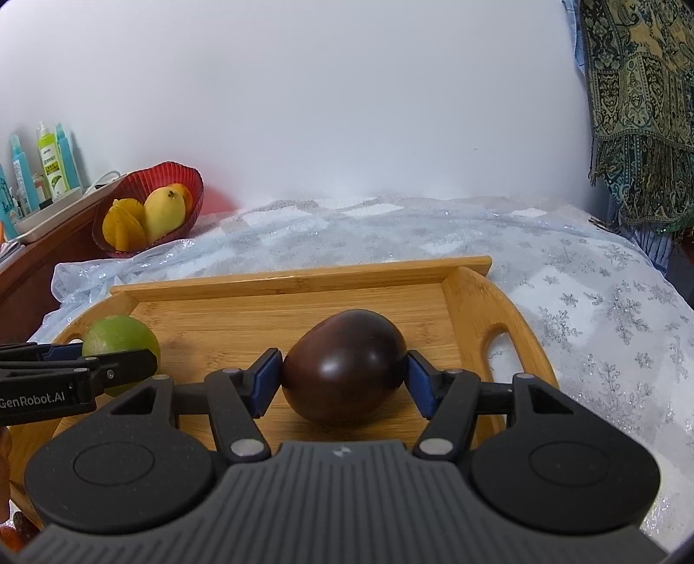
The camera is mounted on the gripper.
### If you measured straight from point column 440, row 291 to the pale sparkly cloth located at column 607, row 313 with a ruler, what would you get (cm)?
15.4 centimeters

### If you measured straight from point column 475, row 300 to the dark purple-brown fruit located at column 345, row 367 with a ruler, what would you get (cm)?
12.3 centimeters

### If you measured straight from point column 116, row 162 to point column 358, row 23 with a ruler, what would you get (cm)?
60.6 centimeters

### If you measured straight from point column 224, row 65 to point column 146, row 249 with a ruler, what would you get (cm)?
35.5 centimeters

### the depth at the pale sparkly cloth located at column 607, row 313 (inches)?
8.0 inches

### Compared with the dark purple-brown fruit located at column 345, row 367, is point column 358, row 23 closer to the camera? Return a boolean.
false

